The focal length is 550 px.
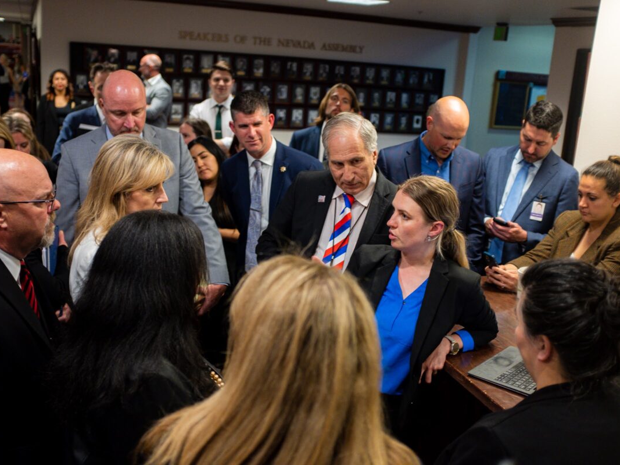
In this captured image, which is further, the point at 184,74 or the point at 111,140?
the point at 184,74

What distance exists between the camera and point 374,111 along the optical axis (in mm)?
9289

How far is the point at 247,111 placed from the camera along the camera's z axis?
3281mm

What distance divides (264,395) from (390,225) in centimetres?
150

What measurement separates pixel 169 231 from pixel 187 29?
7.18 meters

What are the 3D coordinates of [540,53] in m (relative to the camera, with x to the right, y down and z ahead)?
(4.34, -3.38, 10.58)

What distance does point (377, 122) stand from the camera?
9.31 m

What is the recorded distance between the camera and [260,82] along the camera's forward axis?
333 inches

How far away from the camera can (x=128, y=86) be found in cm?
285

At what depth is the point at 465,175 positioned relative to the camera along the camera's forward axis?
136 inches

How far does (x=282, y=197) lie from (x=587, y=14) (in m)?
6.32

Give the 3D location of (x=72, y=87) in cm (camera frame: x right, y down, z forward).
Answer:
(-323, -197, 747)

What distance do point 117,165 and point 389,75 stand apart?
25.3 feet

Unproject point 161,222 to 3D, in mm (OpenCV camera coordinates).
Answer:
(-403, -26, 1491)

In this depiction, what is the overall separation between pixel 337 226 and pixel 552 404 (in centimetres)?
158

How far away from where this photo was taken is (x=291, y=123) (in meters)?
8.81

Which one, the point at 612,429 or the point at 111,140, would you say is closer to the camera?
the point at 612,429

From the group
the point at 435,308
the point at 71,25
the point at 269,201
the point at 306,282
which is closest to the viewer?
the point at 306,282

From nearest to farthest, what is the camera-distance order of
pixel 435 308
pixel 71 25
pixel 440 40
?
1. pixel 435 308
2. pixel 71 25
3. pixel 440 40

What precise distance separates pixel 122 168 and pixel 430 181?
123 centimetres

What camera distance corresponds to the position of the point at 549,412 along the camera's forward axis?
1.28 m

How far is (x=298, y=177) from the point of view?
287 cm
